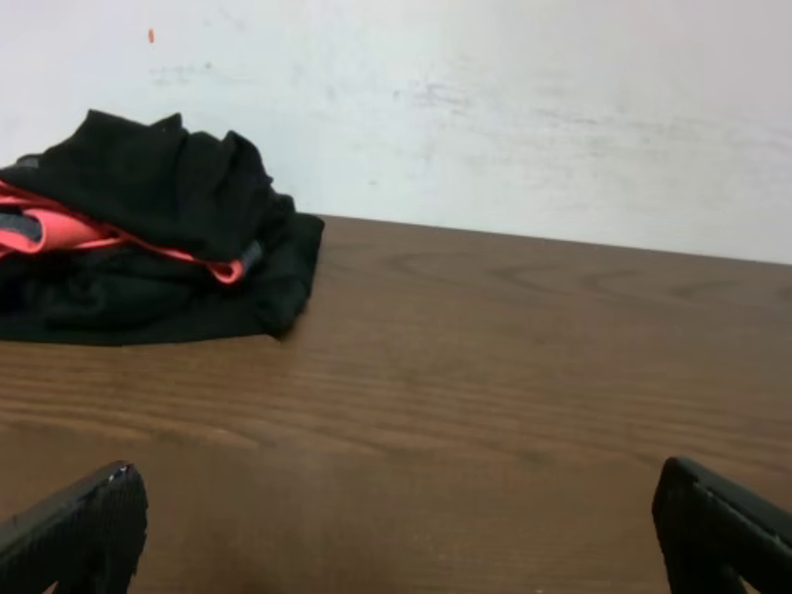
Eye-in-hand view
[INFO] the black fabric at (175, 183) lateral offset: 14.9 centimeters to the left.
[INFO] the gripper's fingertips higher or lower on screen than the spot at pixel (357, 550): Higher.
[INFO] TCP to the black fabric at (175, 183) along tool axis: 29.8 centimeters.
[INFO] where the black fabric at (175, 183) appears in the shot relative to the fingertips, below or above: Above.
